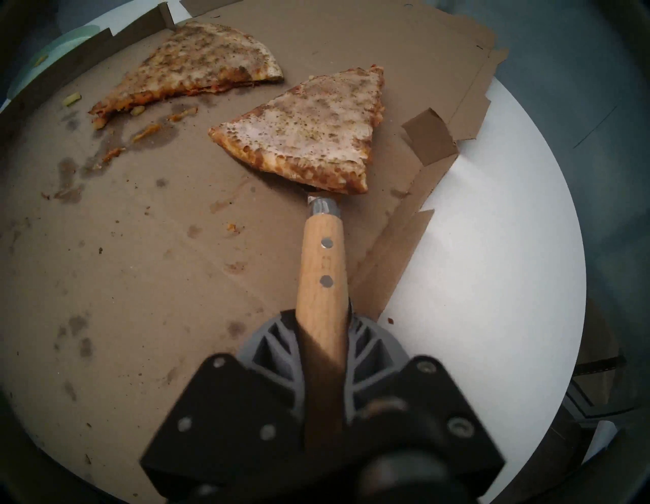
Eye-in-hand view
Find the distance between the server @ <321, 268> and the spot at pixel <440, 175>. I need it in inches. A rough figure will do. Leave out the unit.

6

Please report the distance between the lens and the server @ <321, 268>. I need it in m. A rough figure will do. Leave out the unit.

0.11

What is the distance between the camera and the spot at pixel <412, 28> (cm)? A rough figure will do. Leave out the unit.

39

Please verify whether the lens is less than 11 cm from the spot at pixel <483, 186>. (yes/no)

No.

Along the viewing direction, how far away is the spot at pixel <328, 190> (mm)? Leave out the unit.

153

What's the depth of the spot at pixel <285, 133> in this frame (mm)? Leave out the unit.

178

